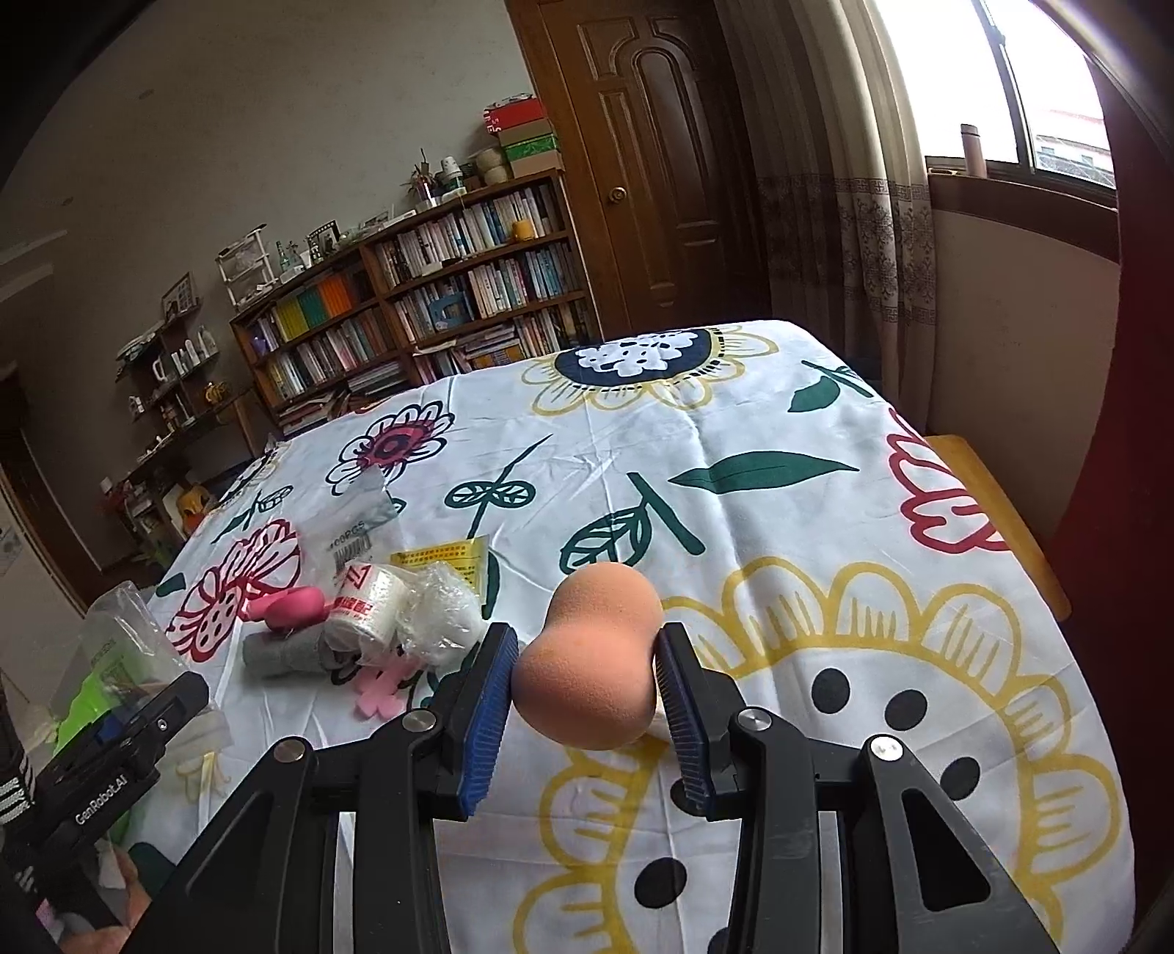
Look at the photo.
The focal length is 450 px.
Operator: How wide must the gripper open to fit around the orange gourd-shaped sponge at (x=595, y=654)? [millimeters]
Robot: 31 millimeters
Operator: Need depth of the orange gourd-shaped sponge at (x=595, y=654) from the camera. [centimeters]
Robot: 10.2 centimeters
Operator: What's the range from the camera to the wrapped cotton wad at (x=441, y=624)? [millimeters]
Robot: 188 millimeters
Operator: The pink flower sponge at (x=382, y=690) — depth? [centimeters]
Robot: 19.6 centimeters
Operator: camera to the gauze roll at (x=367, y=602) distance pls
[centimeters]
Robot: 19.9 centimeters
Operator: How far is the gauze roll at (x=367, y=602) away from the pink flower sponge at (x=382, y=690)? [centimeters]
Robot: 4.5 centimeters
